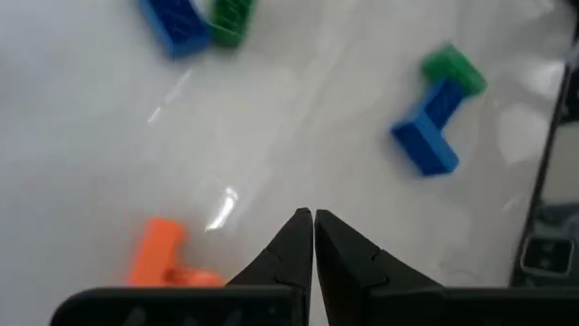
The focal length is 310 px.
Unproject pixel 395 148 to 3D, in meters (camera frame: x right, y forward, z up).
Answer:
(0.098, 0.291, 0.013)

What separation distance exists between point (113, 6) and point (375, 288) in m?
0.246

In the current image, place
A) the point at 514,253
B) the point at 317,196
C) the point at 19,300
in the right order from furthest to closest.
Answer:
the point at 514,253
the point at 317,196
the point at 19,300

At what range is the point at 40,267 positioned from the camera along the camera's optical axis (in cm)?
17.9

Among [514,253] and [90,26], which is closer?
[90,26]

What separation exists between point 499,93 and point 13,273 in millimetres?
464

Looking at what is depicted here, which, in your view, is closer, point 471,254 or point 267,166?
point 267,166

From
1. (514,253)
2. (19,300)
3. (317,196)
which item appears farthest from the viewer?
(514,253)

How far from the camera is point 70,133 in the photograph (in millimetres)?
194

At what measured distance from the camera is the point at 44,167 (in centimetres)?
18.6

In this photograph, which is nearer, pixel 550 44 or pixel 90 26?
pixel 90 26

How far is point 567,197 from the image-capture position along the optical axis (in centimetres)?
34.5

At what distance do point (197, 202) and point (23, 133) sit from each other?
0.111 m

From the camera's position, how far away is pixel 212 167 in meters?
0.225

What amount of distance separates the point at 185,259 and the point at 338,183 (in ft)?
0.436

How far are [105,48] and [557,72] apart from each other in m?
0.522

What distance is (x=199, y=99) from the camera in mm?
228

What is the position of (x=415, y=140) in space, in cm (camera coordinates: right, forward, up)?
(11.4, 28.5, 2.0)

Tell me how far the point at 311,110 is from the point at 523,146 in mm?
275

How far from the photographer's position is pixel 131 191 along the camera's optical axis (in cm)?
20.3

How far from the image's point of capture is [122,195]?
20.0 centimetres

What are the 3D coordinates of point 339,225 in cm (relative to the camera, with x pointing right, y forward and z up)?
(1.4, 9.0, -1.8)

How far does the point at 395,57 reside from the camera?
1.006 feet
